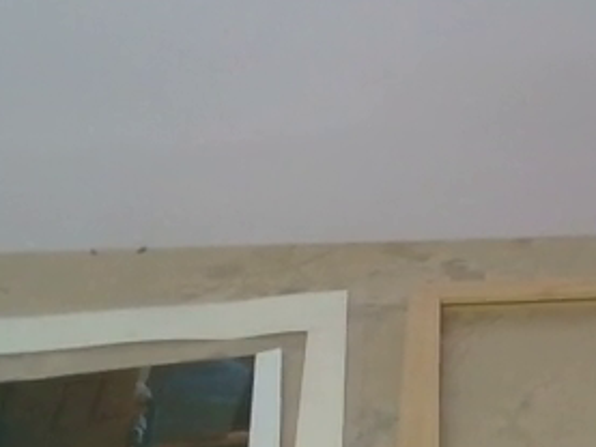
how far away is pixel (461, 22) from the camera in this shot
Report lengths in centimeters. 58.2
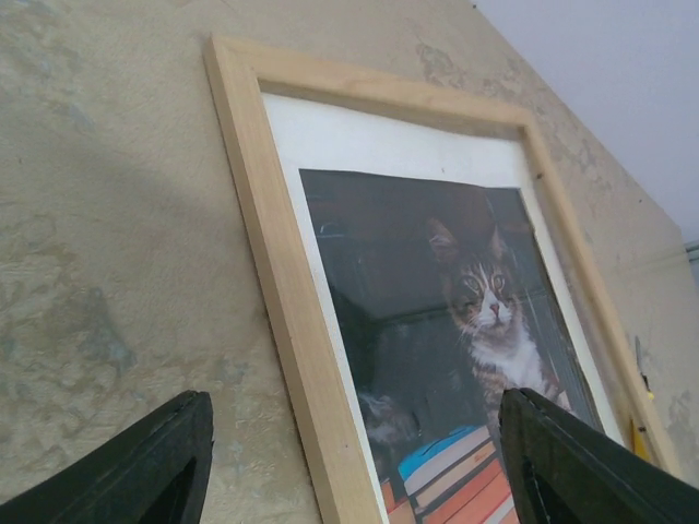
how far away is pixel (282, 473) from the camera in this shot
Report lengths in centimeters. 19.0
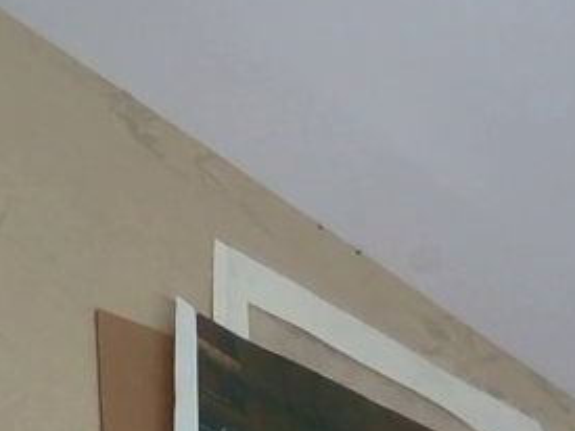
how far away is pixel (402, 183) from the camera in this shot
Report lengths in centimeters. 64.6
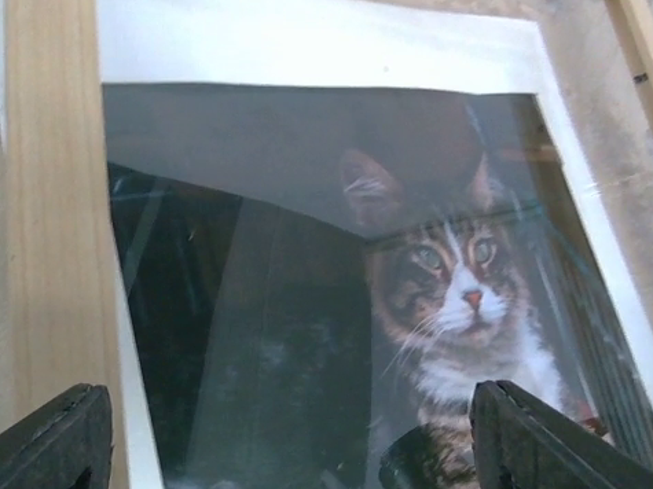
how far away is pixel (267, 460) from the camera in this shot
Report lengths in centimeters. 17.5
